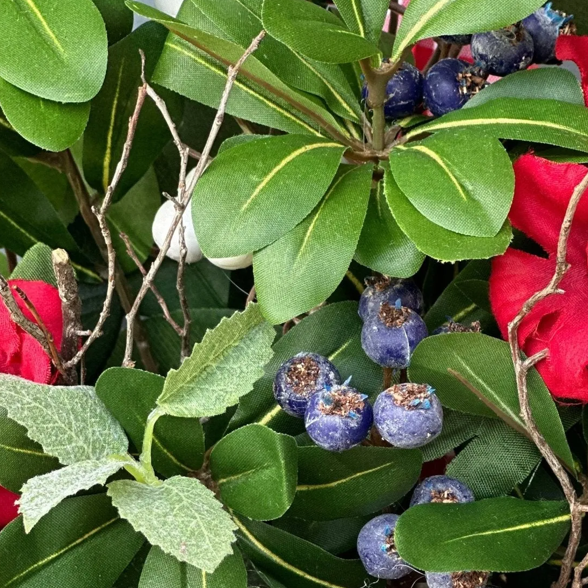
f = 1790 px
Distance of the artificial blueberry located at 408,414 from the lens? 36.1 cm.
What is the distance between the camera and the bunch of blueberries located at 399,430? 36.2 cm.
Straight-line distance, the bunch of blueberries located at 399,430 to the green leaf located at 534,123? 6.7 cm.
